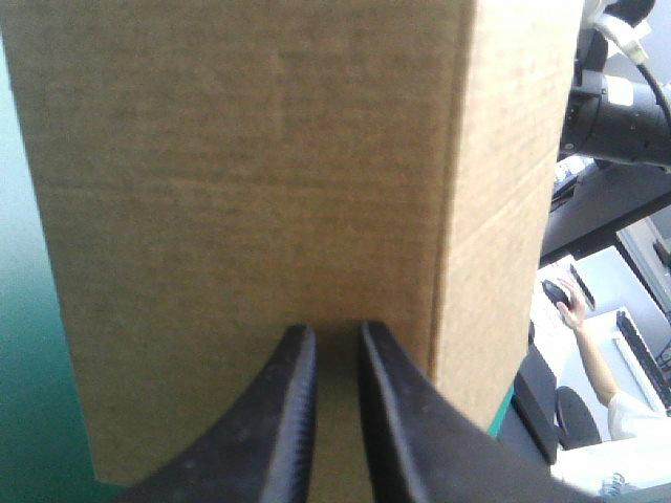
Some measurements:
Can you estimate how far pixel x=285, y=318 is from pixel x=448, y=16 in cm? Roughly is fine. Digits only.
7
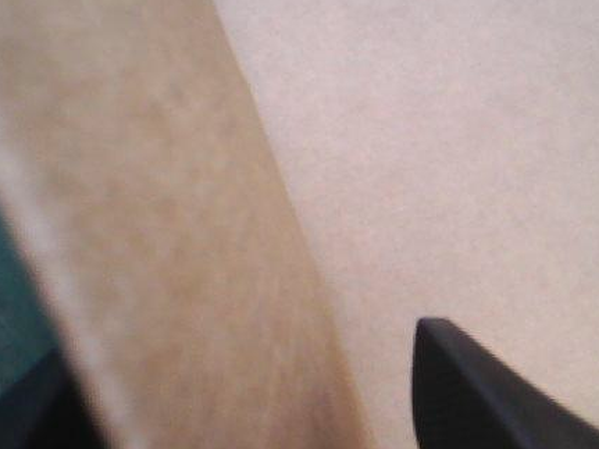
Can you estimate how far pixel x=10, y=321 is from pixel x=521, y=31 in cm? Roughly is fine. Digits only.
14
